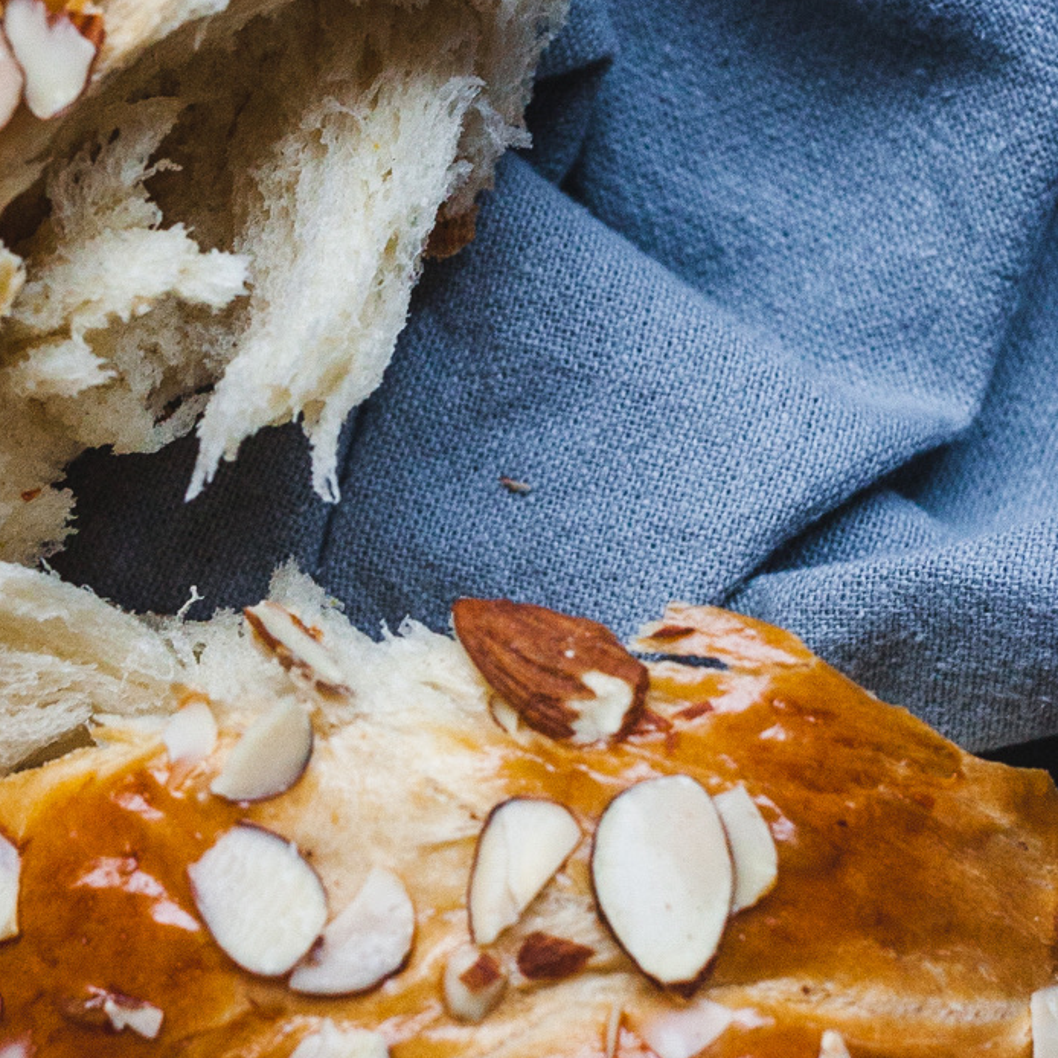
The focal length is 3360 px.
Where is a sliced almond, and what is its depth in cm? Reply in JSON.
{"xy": [663, 875], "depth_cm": 32.9}
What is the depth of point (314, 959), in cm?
32.9
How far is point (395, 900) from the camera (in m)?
0.331
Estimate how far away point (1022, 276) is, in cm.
40.5
